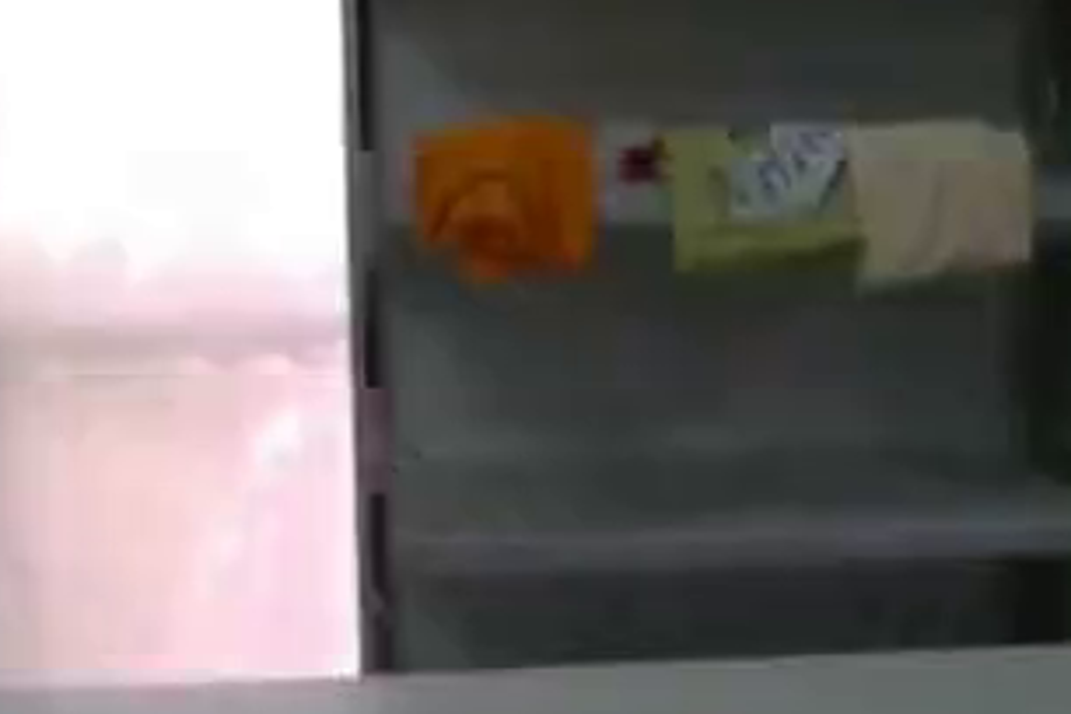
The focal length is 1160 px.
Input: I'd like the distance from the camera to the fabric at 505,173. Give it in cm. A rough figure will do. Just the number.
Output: 112
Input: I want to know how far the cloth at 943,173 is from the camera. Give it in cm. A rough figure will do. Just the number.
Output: 117
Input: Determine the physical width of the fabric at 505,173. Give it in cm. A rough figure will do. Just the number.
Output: 18
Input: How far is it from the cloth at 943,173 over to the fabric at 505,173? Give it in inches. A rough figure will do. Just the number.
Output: 18
